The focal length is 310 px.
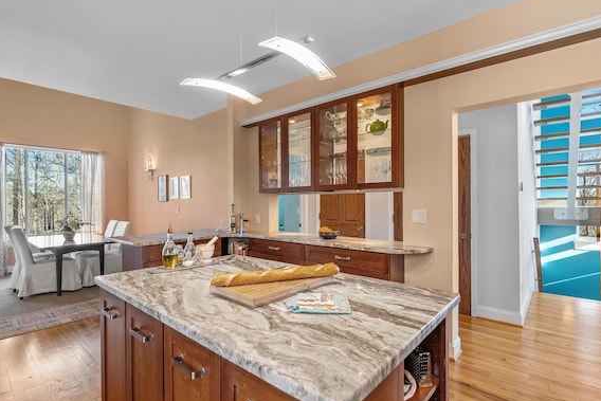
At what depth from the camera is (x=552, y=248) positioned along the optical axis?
5989mm

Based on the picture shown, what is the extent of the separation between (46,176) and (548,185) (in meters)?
9.44

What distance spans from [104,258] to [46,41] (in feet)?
11.0

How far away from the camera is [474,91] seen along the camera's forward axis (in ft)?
7.94

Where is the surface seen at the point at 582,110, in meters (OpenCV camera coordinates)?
(4.03, -1.28, 4.46)

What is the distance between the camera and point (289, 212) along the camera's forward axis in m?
5.89

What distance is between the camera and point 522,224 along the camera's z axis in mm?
3432

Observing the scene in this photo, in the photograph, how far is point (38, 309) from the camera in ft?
12.4

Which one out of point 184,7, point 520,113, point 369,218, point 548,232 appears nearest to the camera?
point 184,7

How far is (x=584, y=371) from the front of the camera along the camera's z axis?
2305 mm

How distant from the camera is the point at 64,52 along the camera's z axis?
2.80 m

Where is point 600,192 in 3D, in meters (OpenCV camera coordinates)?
(4.90, -0.14, 5.09)

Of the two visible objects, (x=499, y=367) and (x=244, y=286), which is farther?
(x=499, y=367)

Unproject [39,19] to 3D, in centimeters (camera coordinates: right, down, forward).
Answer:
(-190, -132, 230)

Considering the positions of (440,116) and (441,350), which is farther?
(440,116)

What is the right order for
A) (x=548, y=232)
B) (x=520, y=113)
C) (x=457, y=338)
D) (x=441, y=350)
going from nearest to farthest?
(x=441, y=350)
(x=457, y=338)
(x=520, y=113)
(x=548, y=232)

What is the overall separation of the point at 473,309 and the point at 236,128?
3.55 meters

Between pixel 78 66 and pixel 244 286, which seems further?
pixel 78 66

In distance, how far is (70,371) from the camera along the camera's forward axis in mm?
2428

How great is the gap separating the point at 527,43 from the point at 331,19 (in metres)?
1.35

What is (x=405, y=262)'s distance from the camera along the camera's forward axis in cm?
264

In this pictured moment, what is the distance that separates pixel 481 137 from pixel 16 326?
534cm

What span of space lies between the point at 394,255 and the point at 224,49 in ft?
7.60
